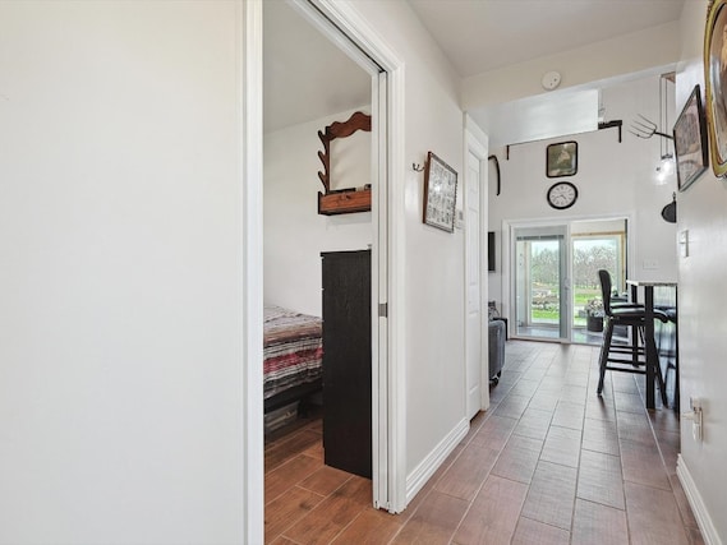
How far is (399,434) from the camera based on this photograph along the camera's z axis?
1.84m

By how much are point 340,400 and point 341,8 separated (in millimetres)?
1937

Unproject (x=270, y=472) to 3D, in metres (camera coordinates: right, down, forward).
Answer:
(-0.54, 1.15, 2.20)

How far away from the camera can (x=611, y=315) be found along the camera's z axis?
3.55 metres

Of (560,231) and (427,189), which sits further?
(560,231)

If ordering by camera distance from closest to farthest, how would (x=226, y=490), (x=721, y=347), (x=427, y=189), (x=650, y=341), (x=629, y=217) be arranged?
(x=226, y=490)
(x=721, y=347)
(x=427, y=189)
(x=650, y=341)
(x=629, y=217)

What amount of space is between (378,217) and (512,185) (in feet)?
19.0

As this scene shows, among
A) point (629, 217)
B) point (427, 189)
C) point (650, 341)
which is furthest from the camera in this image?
point (629, 217)

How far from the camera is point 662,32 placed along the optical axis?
2.14m

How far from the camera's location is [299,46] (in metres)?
2.46

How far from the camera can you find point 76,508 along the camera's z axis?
714mm

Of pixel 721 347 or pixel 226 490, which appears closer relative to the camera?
pixel 226 490

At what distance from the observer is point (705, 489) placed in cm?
162

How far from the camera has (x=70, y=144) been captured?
0.70 m

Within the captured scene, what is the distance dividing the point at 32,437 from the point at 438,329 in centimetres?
193

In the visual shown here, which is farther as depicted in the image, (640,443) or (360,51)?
(640,443)

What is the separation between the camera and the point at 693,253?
182 centimetres

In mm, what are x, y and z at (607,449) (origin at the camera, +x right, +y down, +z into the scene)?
(1544, 1123, 2405)

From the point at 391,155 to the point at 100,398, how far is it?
151 centimetres

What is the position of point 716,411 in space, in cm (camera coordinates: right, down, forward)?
(137, 54, 147)

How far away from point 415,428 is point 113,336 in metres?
1.62

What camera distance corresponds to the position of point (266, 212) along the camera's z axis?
397 centimetres

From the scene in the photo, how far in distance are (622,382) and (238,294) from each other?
14.0ft
